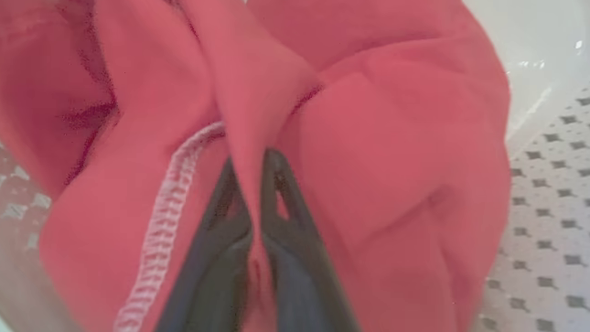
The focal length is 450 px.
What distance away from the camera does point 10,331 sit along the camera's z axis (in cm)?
13.7

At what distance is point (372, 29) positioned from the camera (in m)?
0.158

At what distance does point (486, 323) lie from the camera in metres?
0.181

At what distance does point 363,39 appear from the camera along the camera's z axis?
0.160m

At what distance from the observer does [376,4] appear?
156mm

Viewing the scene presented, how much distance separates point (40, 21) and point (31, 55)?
12mm

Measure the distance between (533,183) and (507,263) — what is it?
0.050m

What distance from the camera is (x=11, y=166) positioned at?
0.163m

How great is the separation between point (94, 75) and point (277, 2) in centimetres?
7.5

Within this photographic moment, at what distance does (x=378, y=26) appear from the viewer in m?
0.157

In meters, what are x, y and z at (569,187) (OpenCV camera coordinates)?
(0.121, 0.009, 0.205)

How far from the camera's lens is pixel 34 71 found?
0.148m

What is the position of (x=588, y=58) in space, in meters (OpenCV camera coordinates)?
(0.155, -0.057, 0.237)

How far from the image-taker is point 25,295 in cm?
14.9

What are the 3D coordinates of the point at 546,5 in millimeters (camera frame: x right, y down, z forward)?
(138, -88, 242)

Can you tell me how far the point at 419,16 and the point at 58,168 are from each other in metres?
0.141
